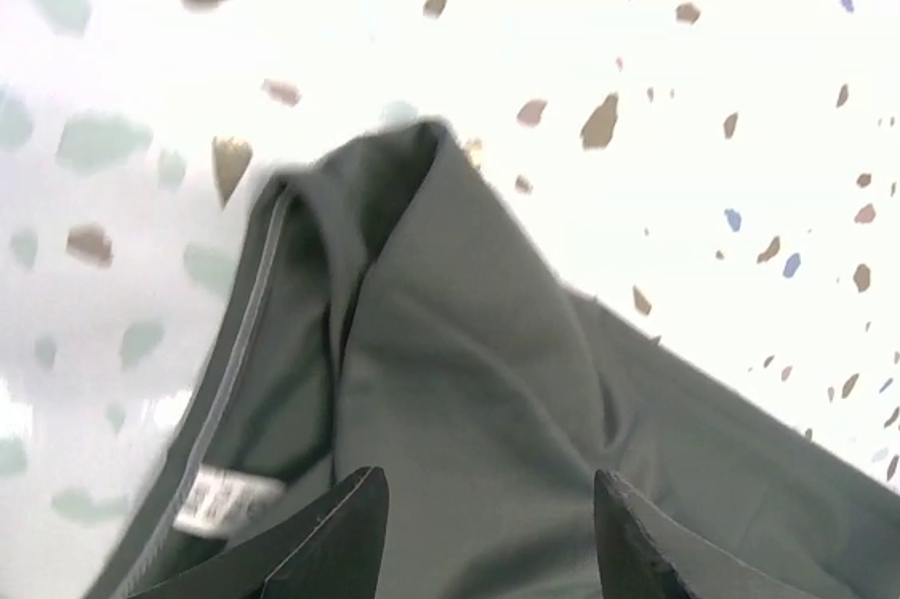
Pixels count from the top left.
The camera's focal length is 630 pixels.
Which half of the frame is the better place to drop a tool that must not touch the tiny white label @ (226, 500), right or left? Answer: Right.
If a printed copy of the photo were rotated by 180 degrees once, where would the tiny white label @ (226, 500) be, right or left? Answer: Right.
